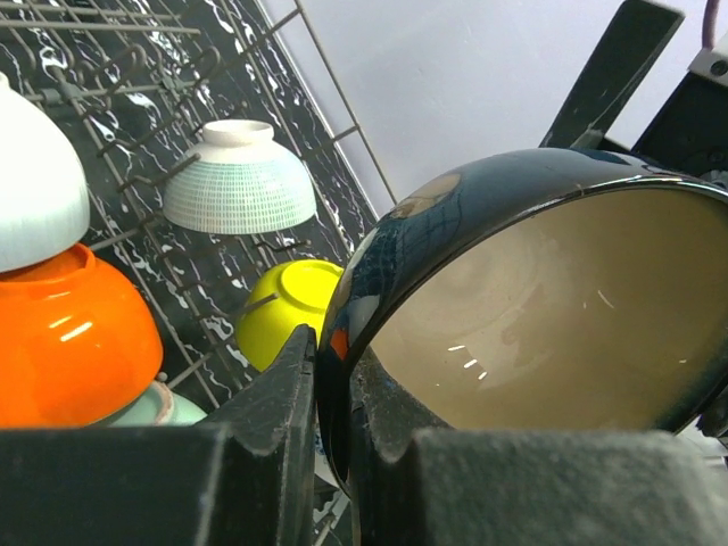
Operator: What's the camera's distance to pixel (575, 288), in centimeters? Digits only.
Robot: 16.1
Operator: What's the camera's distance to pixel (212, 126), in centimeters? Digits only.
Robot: 33.3
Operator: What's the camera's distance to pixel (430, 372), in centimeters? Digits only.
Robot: 16.2
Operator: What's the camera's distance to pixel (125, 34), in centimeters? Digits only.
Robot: 46.1
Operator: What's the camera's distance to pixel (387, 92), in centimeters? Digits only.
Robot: 76.0
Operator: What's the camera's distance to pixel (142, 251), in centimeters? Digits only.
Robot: 39.8
